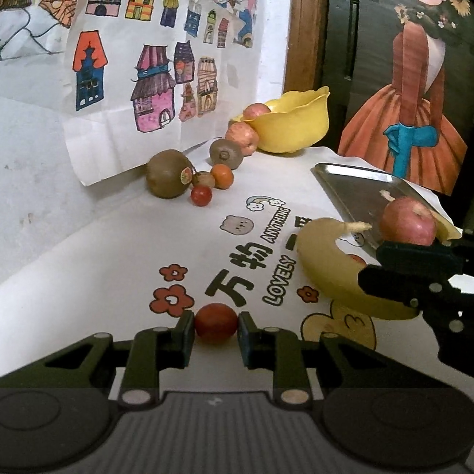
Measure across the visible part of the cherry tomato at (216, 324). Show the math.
Actual size ≈ 2.3 cm
Endpoints: (216, 303), (216, 343)
Size in pixels = 343 - 303 = 40 px
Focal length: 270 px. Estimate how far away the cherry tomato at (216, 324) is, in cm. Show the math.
Depth = focal length · actual size / size in pixels = 270 · 2.3 / 40 = 15.5 cm
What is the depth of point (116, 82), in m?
0.226
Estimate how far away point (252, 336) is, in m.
0.106
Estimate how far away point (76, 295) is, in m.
0.182
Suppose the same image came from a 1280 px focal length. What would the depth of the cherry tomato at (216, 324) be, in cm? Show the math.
Depth = focal length · actual size / size in pixels = 1280 · 2.3 / 40 = 73.6 cm
